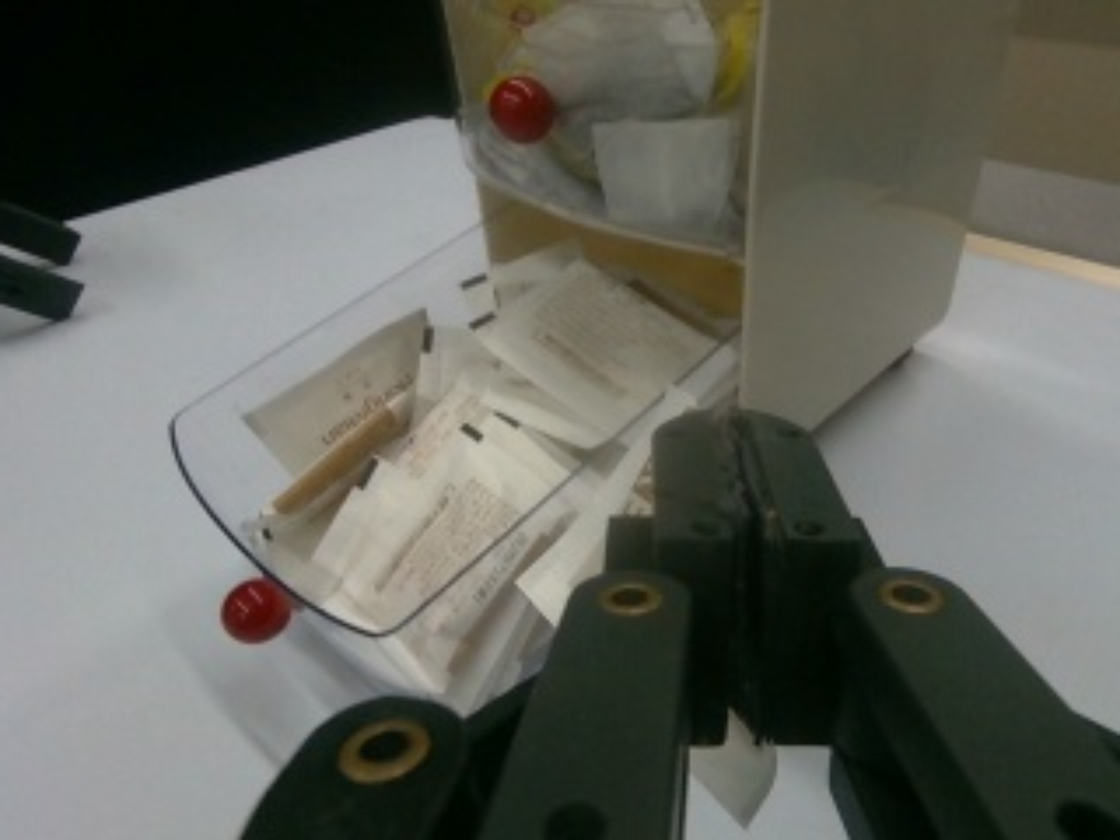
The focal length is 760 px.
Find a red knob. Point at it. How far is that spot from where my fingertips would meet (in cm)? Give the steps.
Where the fingertips would meet: at (713, 464), depth: about 11.2 cm
Red knob: at (253, 603), depth: about 19.9 cm
Forward = object depth - fingertip depth = 19.9 - 11.2 = 8.7 cm
Right of the fingertips: about -11.4 cm
Down from the fingertips: about 4.2 cm
Total distance = sqrt(forward^2 + right^2 + down^2) = sqrt(8.7^2 + (-11.4)^2 + 4.2^2) = 14.9 cm
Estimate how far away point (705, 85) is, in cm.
18.2
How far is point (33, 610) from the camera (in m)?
0.244
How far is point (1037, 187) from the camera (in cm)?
124.8
